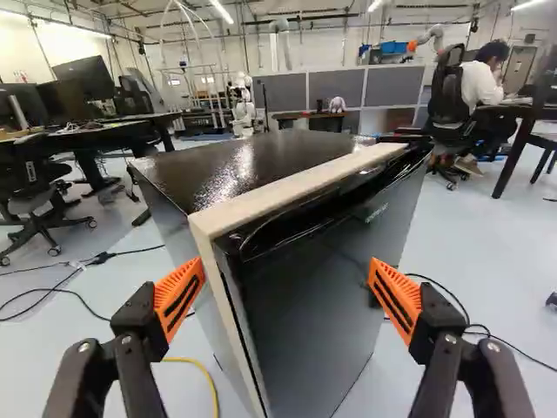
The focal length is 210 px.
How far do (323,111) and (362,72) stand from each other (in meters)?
0.852

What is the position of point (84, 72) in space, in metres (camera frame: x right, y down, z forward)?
(-1.436, -1.036, 1.397)

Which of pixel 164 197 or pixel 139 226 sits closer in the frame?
pixel 164 197

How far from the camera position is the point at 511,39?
530.9 centimetres

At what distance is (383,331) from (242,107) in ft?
8.889

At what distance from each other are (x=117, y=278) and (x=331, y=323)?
4.568 feet

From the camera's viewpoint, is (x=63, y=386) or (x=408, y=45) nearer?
(x=63, y=386)

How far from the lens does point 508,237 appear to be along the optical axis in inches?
54.61

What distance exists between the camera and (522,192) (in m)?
1.939

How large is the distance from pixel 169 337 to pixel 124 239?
1867mm

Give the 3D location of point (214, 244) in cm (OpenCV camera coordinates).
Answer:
(-6.3, 2.2, 17.8)

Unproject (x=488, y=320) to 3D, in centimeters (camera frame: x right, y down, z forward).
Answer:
(90.3, 45.4, 90.8)

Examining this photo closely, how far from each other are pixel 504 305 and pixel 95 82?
284.3cm

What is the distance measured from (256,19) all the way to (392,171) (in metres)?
8.023

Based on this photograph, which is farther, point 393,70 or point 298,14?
point 298,14

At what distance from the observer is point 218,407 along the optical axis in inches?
26.66

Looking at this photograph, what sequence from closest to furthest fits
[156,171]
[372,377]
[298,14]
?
[156,171]
[372,377]
[298,14]

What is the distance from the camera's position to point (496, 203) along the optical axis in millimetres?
1793

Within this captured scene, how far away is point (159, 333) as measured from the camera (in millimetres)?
117

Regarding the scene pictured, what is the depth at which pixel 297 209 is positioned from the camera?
0.215 metres

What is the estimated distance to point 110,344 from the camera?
0.103 metres

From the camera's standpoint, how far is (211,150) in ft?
1.478

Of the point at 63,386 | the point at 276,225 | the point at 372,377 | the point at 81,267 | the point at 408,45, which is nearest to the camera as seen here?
the point at 63,386
